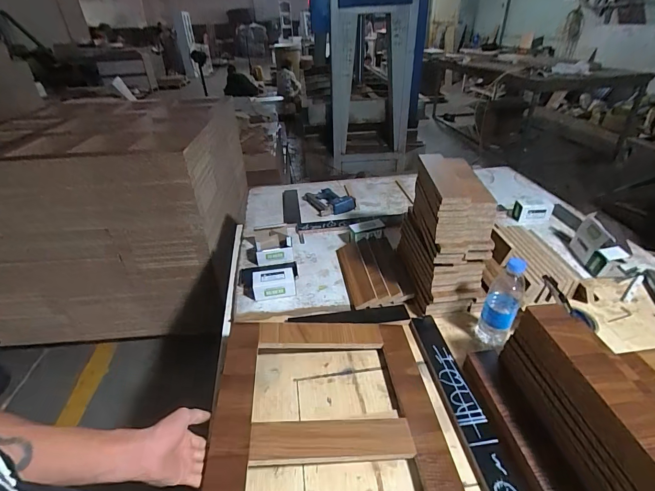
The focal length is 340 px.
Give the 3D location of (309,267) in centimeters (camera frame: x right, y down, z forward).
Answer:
(-5.5, 6.7, 104.8)

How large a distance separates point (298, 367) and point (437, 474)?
0.33 metres

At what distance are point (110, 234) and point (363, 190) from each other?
44.12 inches

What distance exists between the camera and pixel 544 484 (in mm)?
510

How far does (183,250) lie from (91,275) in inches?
18.31

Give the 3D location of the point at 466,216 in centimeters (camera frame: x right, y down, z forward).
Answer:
(30.5, -6.4, 74.9)

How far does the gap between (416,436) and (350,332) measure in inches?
9.76

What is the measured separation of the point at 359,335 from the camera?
77.4 cm

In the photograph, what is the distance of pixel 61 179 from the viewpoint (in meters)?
1.33

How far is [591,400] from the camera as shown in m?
0.50

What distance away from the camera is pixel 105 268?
1575 millimetres

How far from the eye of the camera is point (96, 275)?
5.242 ft

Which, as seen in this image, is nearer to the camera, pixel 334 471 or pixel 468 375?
pixel 334 471

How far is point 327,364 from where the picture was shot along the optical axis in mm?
748

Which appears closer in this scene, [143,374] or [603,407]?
[603,407]

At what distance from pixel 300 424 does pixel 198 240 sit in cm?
112.8

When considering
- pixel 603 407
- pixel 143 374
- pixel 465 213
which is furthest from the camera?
pixel 143 374

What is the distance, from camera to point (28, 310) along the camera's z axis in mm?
1679

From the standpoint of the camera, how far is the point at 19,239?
1.46 meters

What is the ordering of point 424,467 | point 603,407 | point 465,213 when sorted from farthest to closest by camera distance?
point 465,213, point 424,467, point 603,407

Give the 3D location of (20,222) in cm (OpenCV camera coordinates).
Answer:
(-128.0, -9.5, 142.7)

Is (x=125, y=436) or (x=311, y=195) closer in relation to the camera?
(x=125, y=436)

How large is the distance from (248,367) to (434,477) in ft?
1.21
